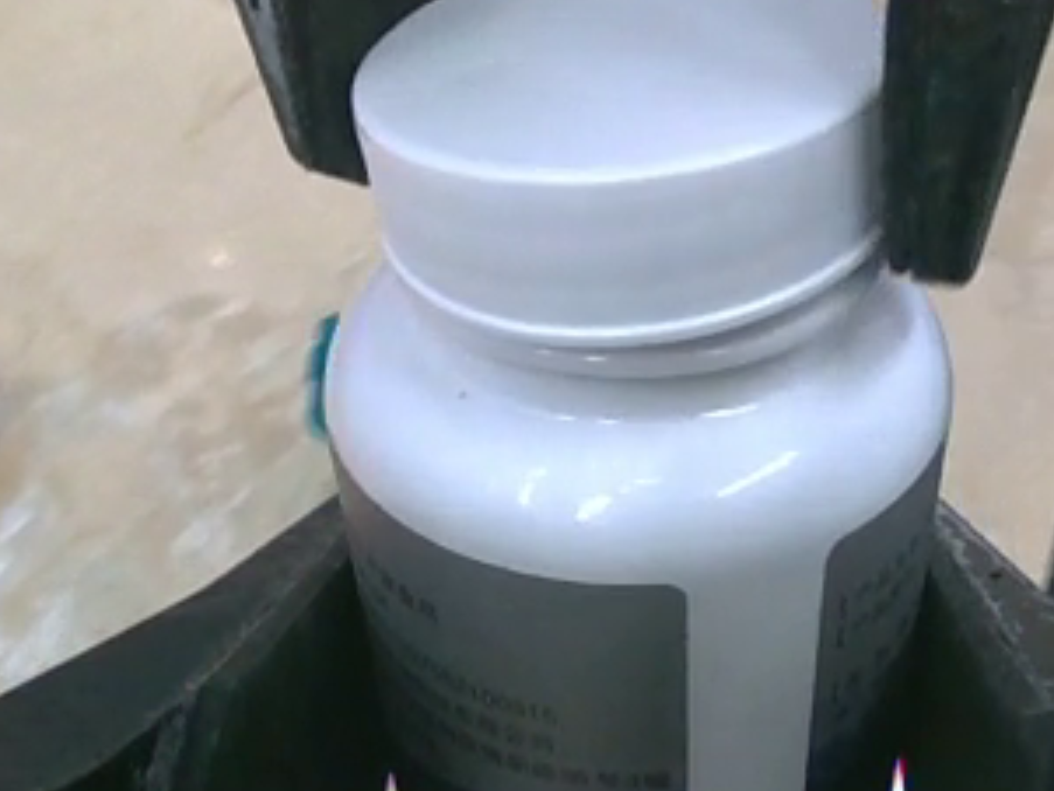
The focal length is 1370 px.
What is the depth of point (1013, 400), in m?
0.343
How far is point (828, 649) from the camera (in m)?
0.104
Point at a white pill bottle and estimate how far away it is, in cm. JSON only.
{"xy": [639, 397], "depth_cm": 9.2}
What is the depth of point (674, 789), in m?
0.106
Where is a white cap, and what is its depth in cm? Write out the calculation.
Pixel: (614, 141)
Endpoints: (362, 145), (877, 145)
Span in pixels = 877 - 362 = 515 px
Real span ≈ 3.3 cm
Distance = focal length * real span / span in pixels = 1370 * 3.3 / 515 = 8.8 cm
